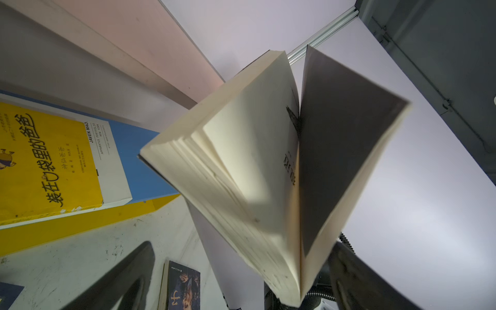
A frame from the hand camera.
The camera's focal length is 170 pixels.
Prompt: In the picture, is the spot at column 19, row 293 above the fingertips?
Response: No.

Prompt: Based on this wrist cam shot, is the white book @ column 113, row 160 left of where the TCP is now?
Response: Yes

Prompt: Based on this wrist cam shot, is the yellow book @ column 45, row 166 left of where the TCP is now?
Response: Yes

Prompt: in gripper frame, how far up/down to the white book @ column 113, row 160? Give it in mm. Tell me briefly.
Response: Shift 78 millimeters down.

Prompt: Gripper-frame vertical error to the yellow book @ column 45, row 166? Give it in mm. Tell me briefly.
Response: Move 32 millimeters down.

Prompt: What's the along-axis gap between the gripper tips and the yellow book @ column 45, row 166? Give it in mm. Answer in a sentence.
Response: In the pointing direction, the distance still to close between the jaws and the yellow book @ column 45, row 166 is 142 millimeters.

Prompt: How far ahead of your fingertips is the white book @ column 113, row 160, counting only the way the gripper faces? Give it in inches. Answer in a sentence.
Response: Only counting the approach direction, the white book @ column 113, row 160 is forward of the fingertip plane by 9.5 inches.

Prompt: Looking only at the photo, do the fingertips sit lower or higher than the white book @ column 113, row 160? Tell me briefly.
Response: The fingertips are lower in the photo.

